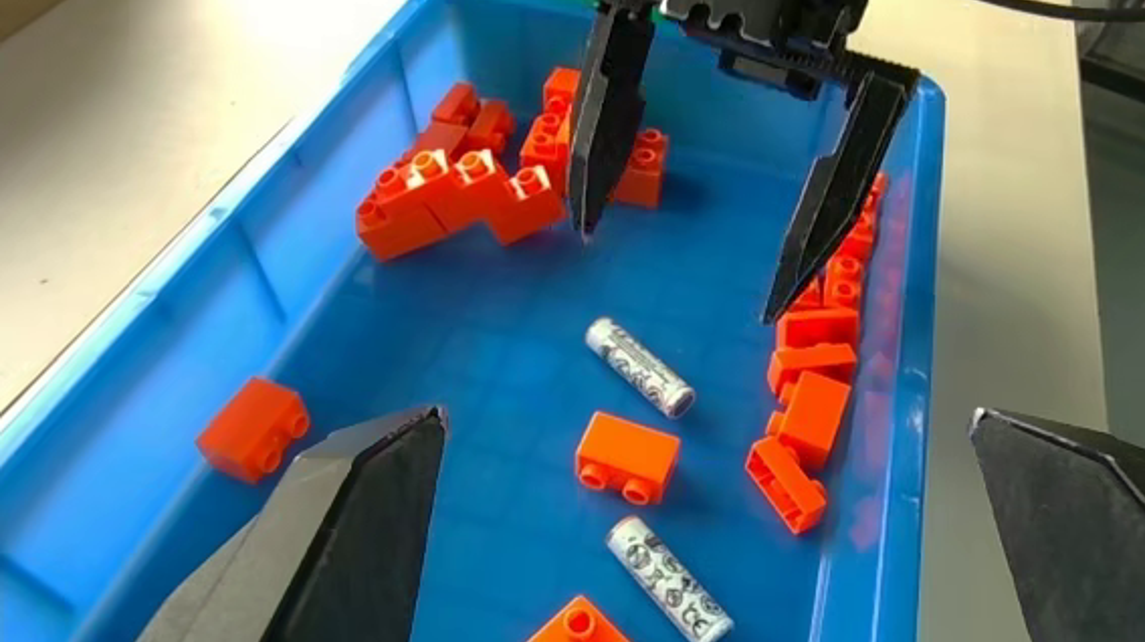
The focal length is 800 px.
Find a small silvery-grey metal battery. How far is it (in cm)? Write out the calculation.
Position in the image: (653, 564)
Edge pixels: (616, 525), (717, 638)
Apparent span = sqrt((717 - 616)^2 + (638 - 525)^2) = 152 px
Actual span: about 4.4 cm
Depth = focal length * actual span / apparent span = 800 * 4.4 / 152 = 23.2 cm
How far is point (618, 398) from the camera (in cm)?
28.2
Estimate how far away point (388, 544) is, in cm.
8.1
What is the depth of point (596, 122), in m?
0.264
